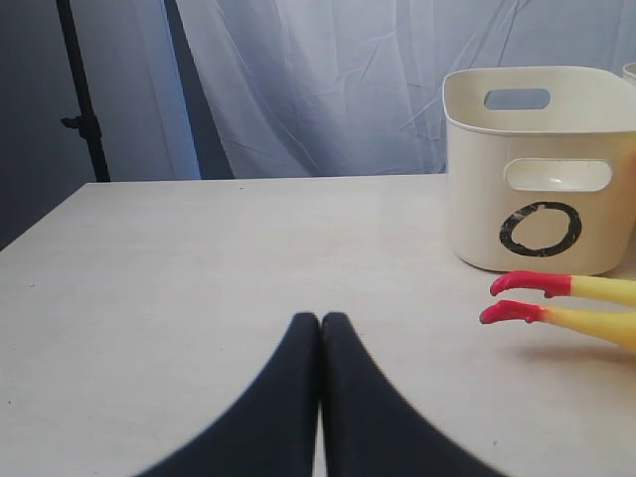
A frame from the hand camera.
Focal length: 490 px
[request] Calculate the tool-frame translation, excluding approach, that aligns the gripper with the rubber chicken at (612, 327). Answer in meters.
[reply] Move the gripper 0.208 meters right and 0.125 meters down.
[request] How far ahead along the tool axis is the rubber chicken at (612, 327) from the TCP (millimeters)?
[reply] 199 millimeters along the approach axis.
